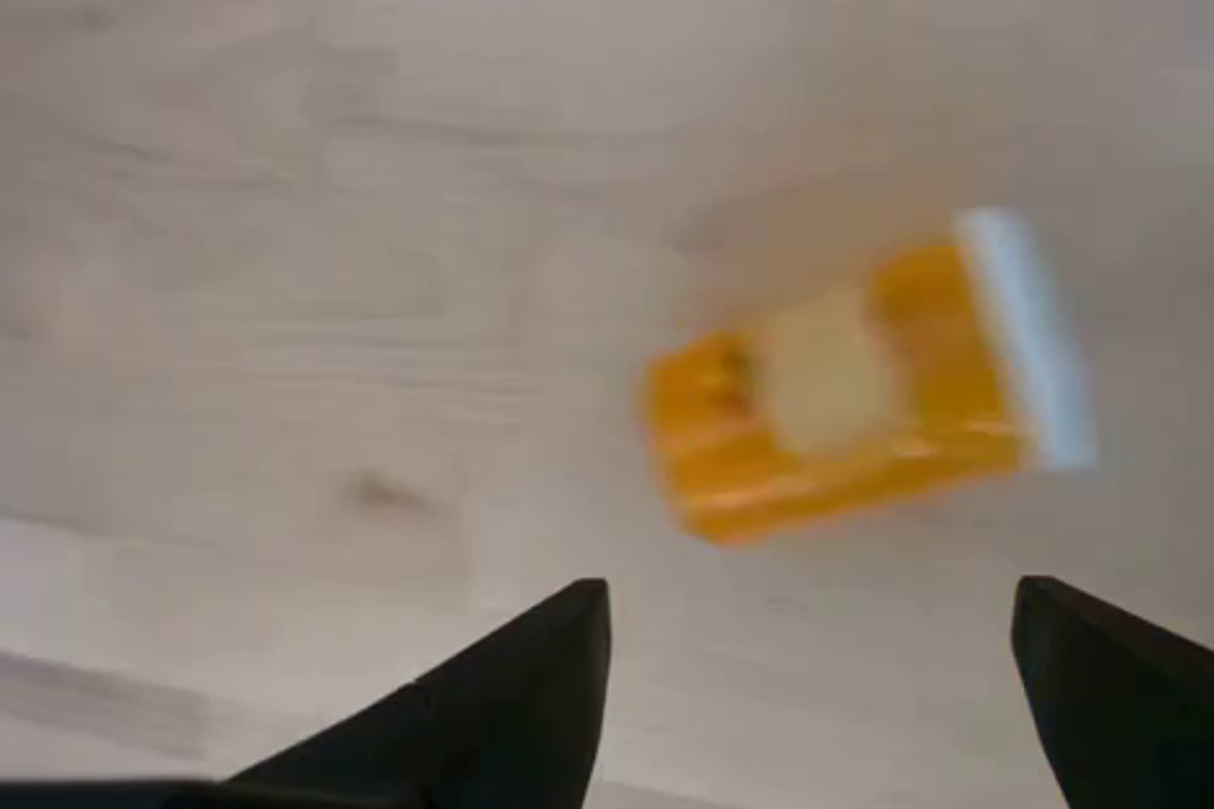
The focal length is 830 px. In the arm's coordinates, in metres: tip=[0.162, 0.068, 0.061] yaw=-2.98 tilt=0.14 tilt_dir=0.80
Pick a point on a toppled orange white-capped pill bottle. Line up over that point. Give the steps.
Toppled orange white-capped pill bottle: pixel (894, 389)
Spot straight below the gripper: (814, 501)
Offset right in the picture ≈ 0.010 m
Offset up in the picture ≈ 0.021 m
Picture right, in the arm's axes = (cos(yaw), sin(yaw)) = (cos(-2.98), sin(-2.98)) = (-0.987, -0.161)
Picture up, in the arm's axes = (-sin(yaw), cos(yaw)) = (0.161, -0.987)
Move = offset right * picture right + offset up * picture up = 0.010 * (-0.987, -0.161) + 0.021 * (0.161, -0.987) = (-0.006, -0.022) m
Target = tip + move = (0.162, 0.068) + (-0.006, -0.022) = (0.156, 0.046) m
Length of the move = sqrt((-0.006)^2 + (-0.022)^2) = 0.023 m
Lined up already (within 0.02 m)? 0.023 >= 0.02, so no
